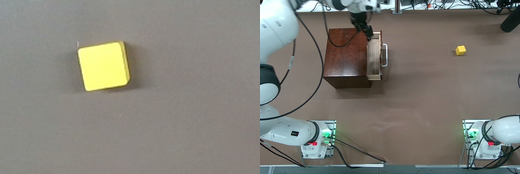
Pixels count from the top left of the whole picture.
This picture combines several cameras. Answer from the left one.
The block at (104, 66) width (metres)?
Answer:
0.056 metres or so.
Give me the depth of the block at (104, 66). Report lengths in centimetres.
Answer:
It's roughly 49.0 centimetres from the lens.
